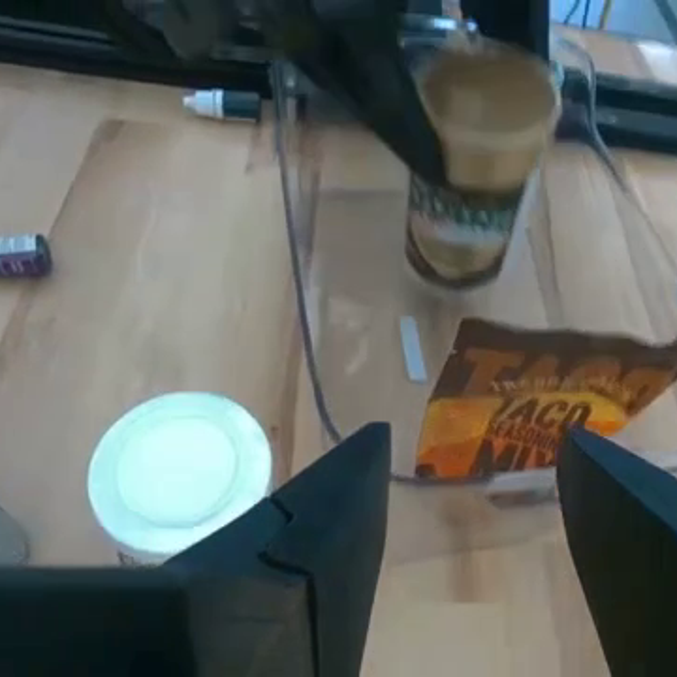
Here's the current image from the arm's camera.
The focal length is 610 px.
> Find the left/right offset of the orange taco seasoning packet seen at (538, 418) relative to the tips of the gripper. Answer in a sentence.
Compared with the fingertips, the orange taco seasoning packet seen at (538, 418) sits off to the side by 28 millimeters to the right.
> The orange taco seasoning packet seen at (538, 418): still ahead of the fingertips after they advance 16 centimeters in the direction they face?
no
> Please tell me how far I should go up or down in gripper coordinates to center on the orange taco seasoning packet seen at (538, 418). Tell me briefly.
The gripper should go 45 millimeters down.
